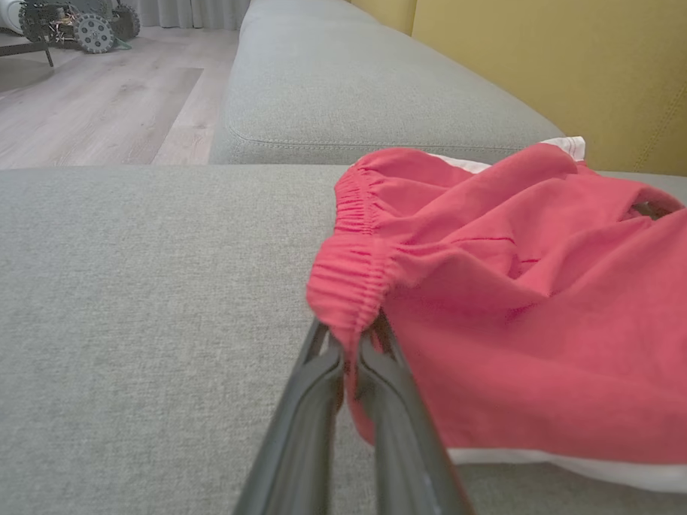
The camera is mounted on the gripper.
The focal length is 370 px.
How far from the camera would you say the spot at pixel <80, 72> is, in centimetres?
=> Approx. 176.0 cm
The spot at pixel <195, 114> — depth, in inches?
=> Approx. 56.3 in
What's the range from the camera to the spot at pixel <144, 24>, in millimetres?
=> Approx. 2836 mm
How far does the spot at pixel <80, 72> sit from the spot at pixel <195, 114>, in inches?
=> Approx. 33.0 in
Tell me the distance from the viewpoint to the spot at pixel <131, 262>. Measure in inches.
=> Approx. 7.8 in
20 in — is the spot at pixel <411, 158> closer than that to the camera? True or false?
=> True
